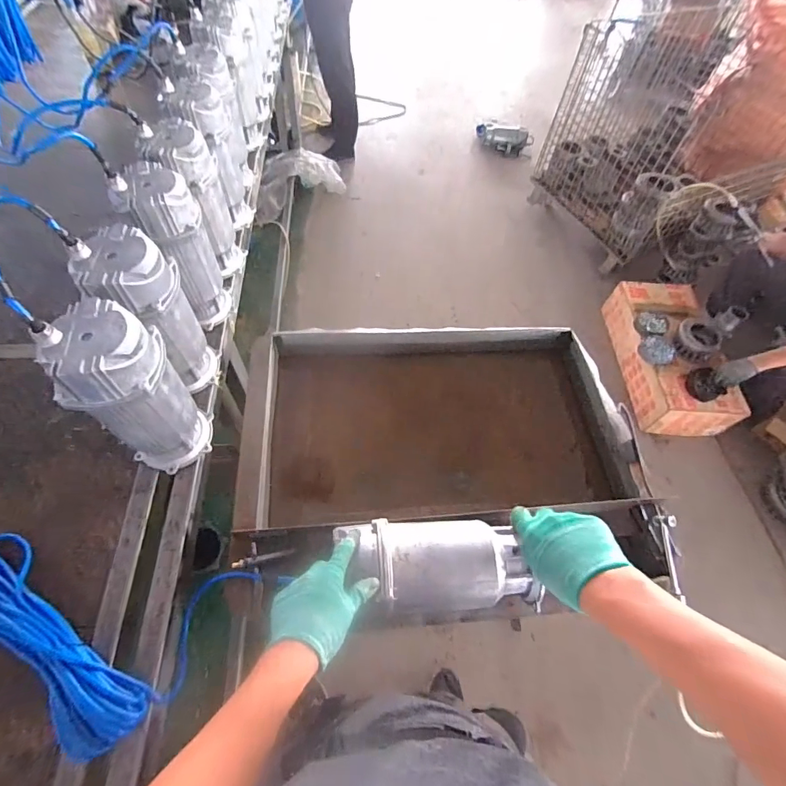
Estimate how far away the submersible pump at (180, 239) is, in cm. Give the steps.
Edges: (124, 169), (230, 310)
Actual size ≈ 34.2 cm
Size in the image = √((230 - 124)² + (310 - 169)²) = 176 px
Focal length ≈ 420 px
Distance from the camera = focal length · actual size / size in the image = 420 · 34.2 / 176 = 81.6 cm
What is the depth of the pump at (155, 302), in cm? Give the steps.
Edges: (70, 246), (216, 376)
Actual size ≈ 33.5 cm
Size in the image = √((216 - 70)² + (376 - 246)²) = 195 px
Distance from the camera = focal length · actual size / size in the image = 420 · 33.5 / 195 = 72.2 cm
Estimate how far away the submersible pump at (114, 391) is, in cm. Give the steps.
Edges: (75, 304), (174, 473)
Actual size ≈ 30.5 cm
Size in the image = √((174 - 75)² + (473 - 304)²) = 196 px
Distance from the camera = focal length · actual size / size in the image = 420 · 30.5 / 196 = 65.4 cm
